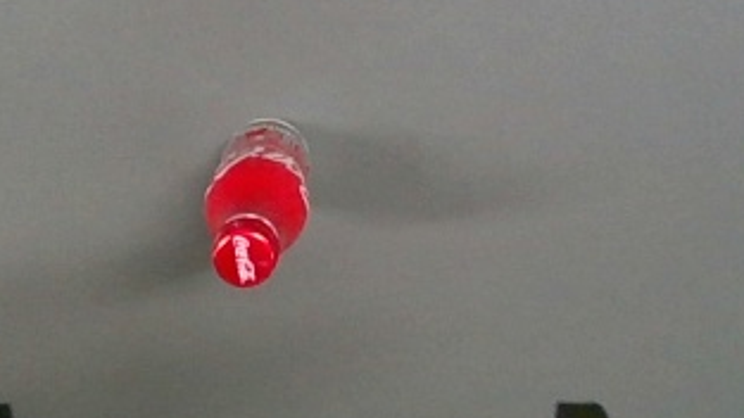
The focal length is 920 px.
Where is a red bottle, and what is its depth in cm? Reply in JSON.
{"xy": [255, 200], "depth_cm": 42.3}
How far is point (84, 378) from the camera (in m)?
0.599
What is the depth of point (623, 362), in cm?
60.4
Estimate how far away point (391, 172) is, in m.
0.581
